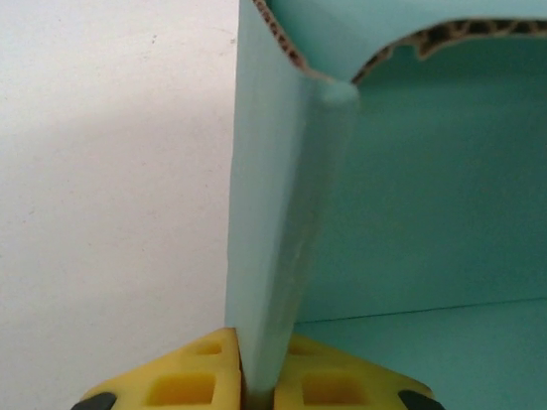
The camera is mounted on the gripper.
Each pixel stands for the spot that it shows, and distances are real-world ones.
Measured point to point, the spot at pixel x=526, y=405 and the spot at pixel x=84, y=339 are 13.8 centimetres apart.
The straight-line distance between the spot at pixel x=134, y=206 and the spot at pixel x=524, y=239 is 13.1 centimetres.
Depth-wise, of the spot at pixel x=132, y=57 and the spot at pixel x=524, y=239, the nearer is the spot at pixel x=524, y=239.
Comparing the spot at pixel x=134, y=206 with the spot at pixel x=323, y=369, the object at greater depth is the spot at pixel x=134, y=206.
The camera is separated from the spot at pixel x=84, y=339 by 11.4 centimetres.
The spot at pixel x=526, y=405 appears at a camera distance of 12.4 centimetres.
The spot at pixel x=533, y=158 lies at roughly 11.1 centimetres from the camera.
